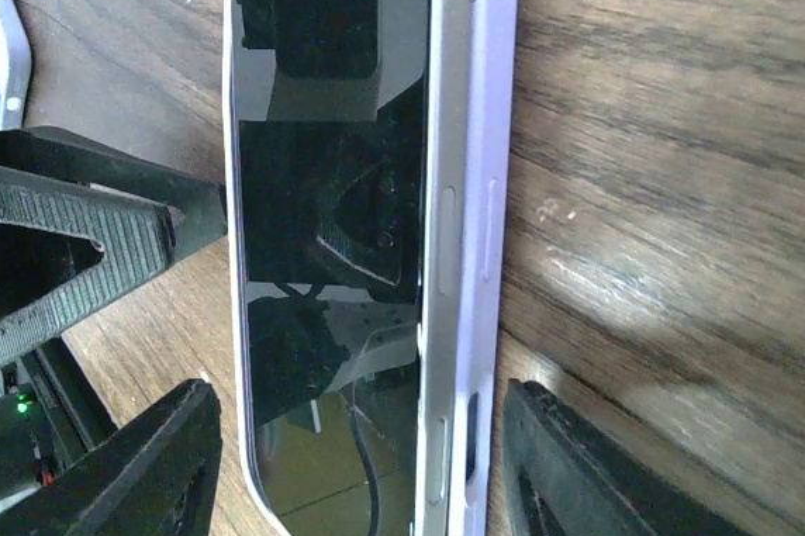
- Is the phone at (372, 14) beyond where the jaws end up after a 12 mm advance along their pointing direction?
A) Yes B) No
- A
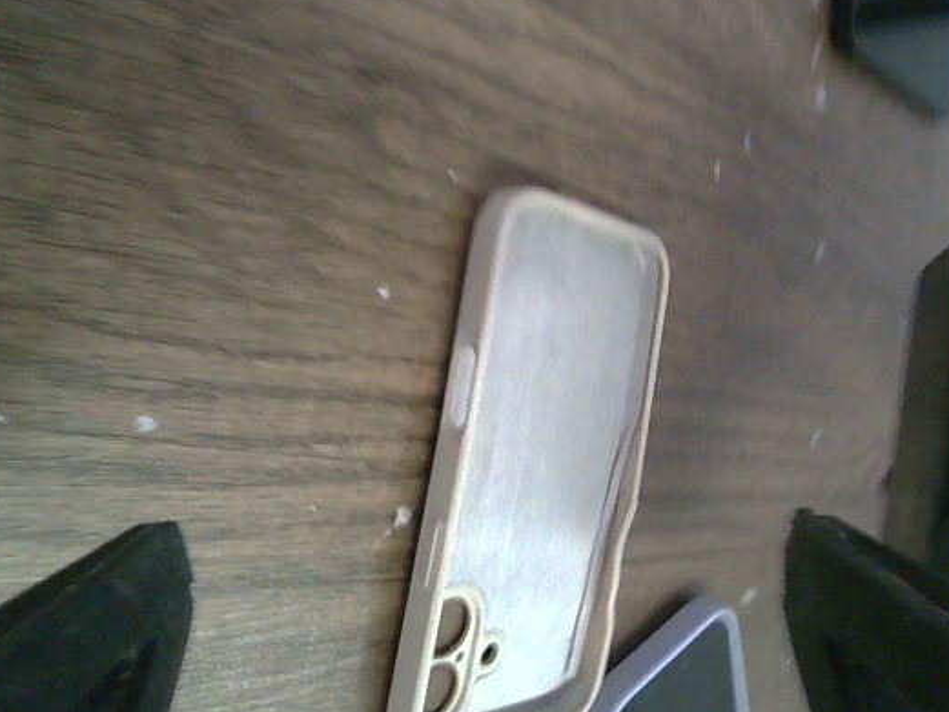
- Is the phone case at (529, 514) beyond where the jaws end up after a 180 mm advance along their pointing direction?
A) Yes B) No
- B
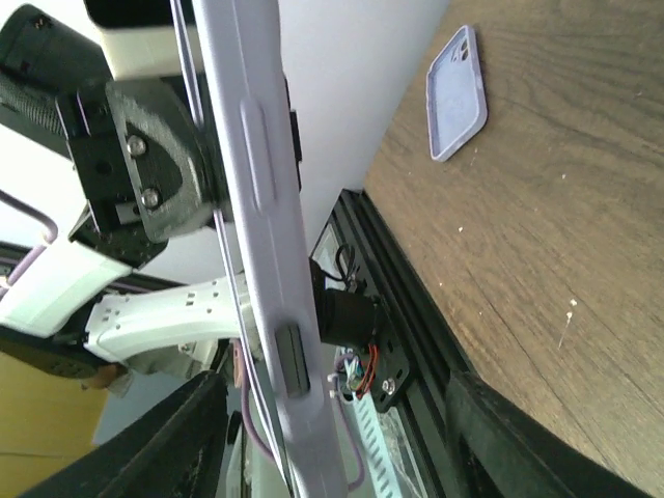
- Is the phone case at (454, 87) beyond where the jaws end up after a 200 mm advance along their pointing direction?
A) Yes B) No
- A
